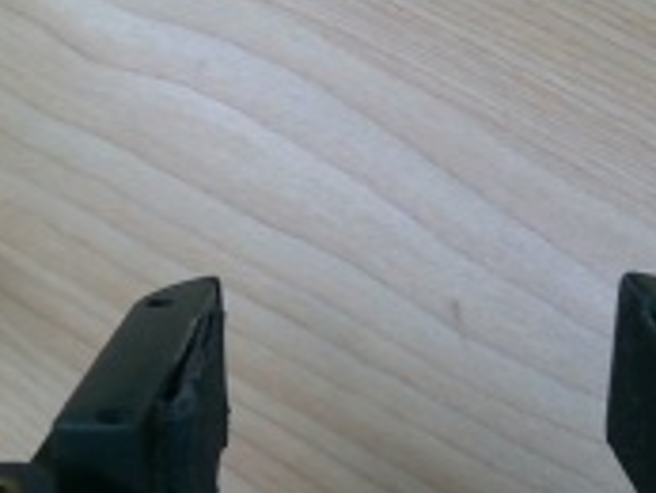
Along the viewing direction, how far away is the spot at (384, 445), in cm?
14.9 cm
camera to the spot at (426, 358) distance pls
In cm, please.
15.4 cm
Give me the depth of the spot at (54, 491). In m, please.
0.067 m
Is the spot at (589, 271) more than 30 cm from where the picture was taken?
no
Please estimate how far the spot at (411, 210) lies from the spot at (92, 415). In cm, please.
10.4 cm
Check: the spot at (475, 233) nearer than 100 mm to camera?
no
